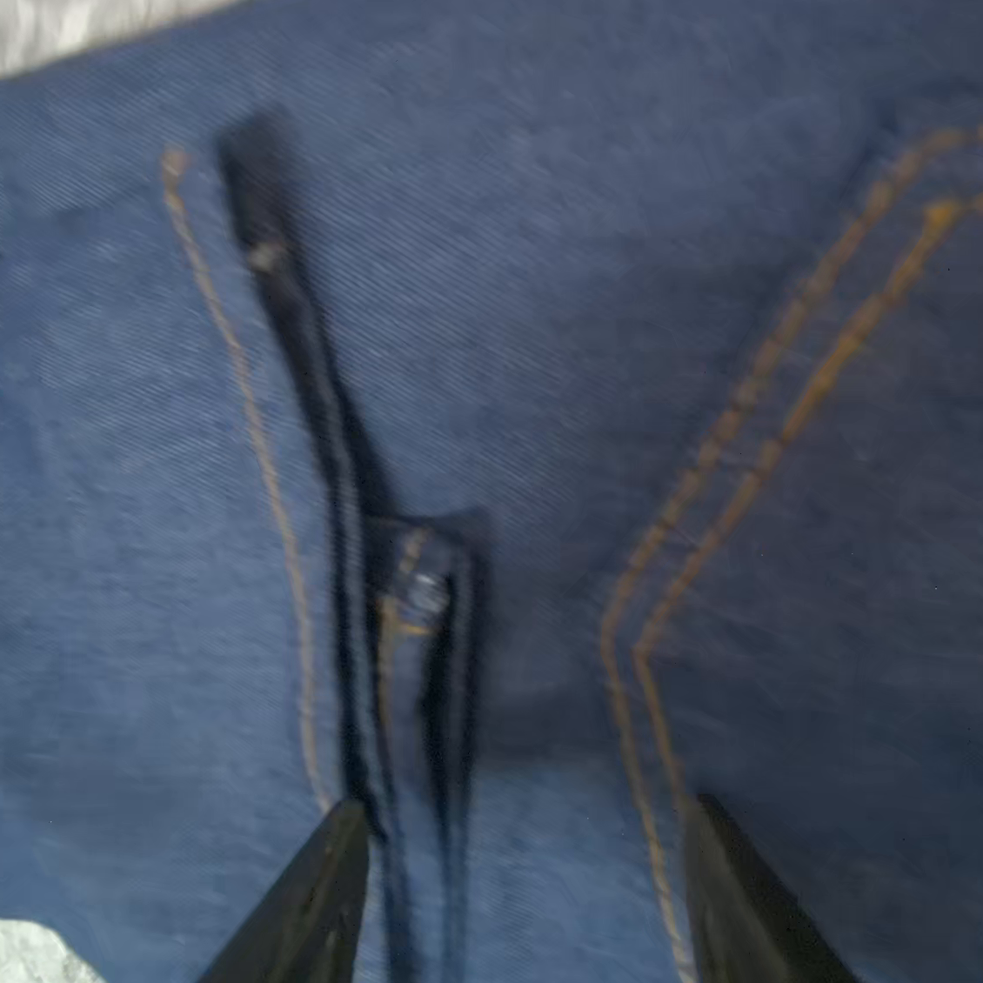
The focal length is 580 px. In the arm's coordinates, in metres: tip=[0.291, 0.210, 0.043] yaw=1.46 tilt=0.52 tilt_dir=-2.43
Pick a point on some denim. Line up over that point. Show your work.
Denim: at (522, 361)
Going straight down, the gripper lands at: (553, 795)
Gap right in the image ~ -0.004 m
Gap up in the image ~ 0.072 m
Image right, in the arm's axes = (cos(yaw), sin(yaw)) = (cos(1.46), sin(1.46)) = (0.111, 0.994)
Image up, in the arm's axes = (-sin(yaw), cos(yaw)) = (-0.994, 0.111)
Move = gap right * image right + gap up * image up = -0.004 * (0.111, 0.994) + 0.072 * (-0.994, 0.111) = (-0.072, 0.004) m
Goal = tip + move = (0.291, 0.210) + (-0.072, 0.004) = (0.219, 0.214) m
Distance to move = sqrt((-0.072)**2 + 0.004**2) = 0.072 m
Lined up to begin with (within 0.02 m)? 0.072 >= 0.02, so no
